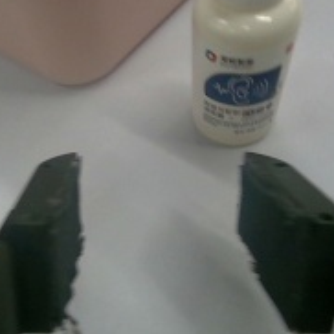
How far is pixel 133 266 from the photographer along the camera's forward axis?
0.421 ft

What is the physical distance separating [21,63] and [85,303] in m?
0.109

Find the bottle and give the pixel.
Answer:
(245, 59)

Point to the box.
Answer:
[41,4]

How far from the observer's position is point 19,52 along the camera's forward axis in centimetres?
16.2

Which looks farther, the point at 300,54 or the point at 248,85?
the point at 300,54

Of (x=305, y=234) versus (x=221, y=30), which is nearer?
(x=305, y=234)

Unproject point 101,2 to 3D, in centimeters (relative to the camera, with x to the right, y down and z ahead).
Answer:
(-2.4, -6.0, 14.2)

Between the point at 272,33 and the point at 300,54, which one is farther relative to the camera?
the point at 300,54

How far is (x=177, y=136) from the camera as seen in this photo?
15.5 cm

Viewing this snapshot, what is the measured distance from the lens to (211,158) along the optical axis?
149 millimetres

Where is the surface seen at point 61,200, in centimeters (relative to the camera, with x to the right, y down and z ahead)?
(-2.1, 0.7, 7.6)

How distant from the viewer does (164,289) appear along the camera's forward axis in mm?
124

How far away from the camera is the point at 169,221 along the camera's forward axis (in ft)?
0.448

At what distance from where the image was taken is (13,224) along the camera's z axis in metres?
0.067

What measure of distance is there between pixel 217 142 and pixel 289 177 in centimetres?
6.6

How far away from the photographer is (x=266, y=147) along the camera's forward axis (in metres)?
0.150

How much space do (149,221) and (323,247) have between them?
0.073 m

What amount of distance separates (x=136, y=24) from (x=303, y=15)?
0.078m
